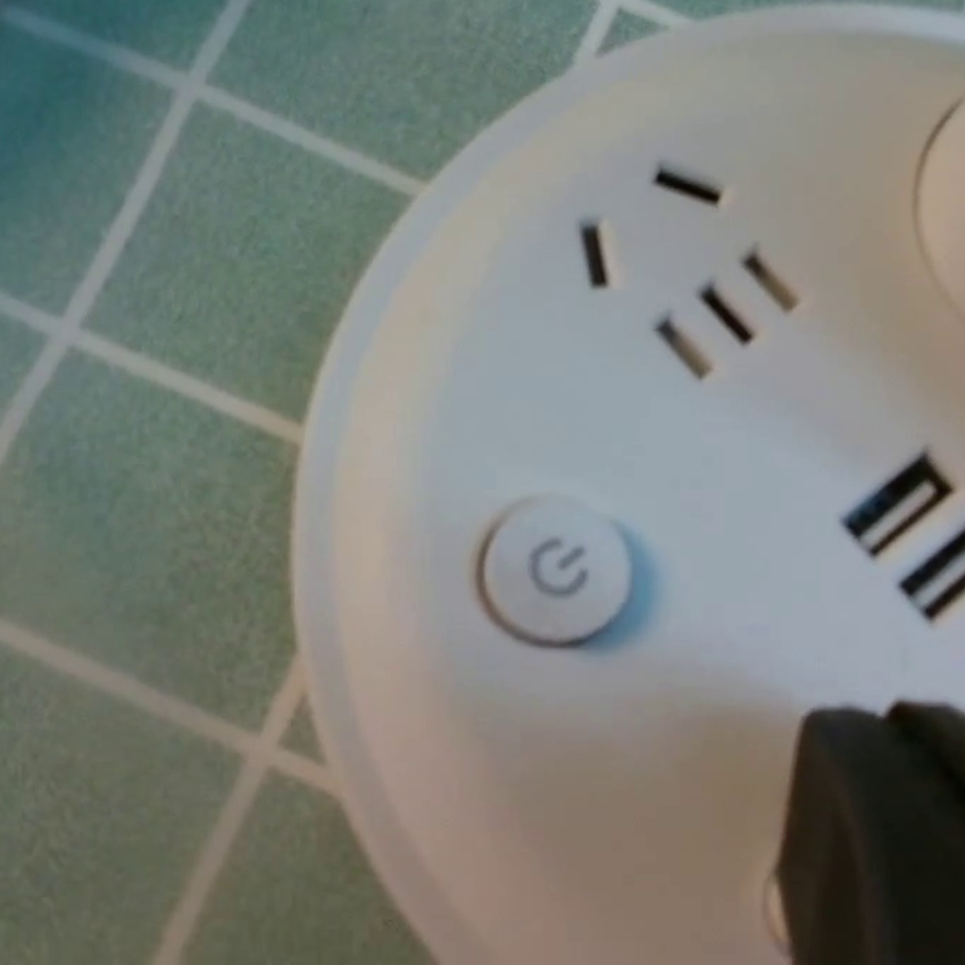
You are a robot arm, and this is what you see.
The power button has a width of 1.5 cm.
